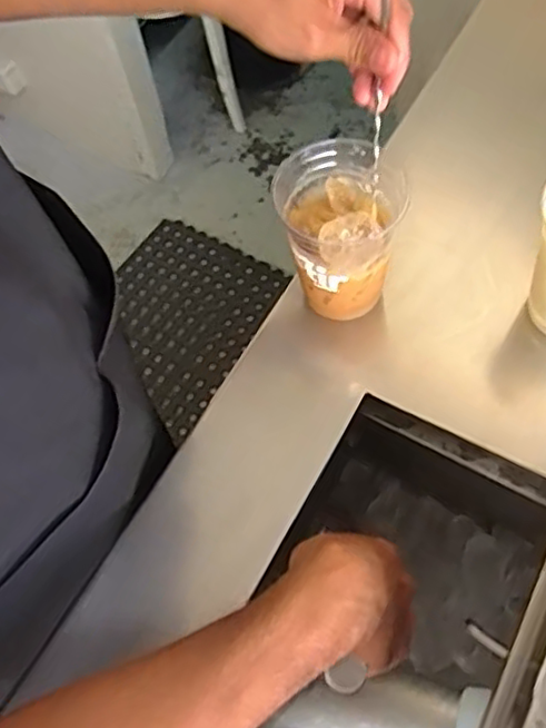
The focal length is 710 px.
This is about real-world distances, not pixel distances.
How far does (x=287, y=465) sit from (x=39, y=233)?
1.333 ft

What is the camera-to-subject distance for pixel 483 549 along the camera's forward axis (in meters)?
0.64

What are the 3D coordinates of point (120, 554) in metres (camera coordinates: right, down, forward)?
(-0.145, 0.180, 0.701)

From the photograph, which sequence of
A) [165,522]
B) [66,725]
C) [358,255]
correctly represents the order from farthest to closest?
[165,522]
[358,255]
[66,725]

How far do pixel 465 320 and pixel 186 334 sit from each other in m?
1.01

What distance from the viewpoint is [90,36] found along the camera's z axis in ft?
4.52

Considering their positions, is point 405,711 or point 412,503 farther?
point 412,503

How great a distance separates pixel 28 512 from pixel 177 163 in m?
1.47

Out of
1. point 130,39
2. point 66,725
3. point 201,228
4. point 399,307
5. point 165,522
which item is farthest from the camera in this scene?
point 201,228

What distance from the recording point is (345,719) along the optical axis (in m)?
0.53

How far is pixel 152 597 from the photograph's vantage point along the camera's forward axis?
2.248 ft

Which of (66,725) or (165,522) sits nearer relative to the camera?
(66,725)

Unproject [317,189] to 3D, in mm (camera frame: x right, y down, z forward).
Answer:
(33, -131, 522)

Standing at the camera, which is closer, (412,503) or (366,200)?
(366,200)

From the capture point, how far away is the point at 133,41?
1427 millimetres

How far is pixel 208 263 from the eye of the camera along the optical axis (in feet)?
5.24

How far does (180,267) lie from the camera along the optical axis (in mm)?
1597

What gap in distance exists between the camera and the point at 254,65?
73.92 inches

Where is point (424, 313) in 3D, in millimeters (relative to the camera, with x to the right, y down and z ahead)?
(124, -42, 575)

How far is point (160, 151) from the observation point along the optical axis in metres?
1.67

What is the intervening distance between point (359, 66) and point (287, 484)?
435mm

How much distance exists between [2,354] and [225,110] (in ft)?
5.04

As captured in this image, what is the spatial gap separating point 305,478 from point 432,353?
0.22 m
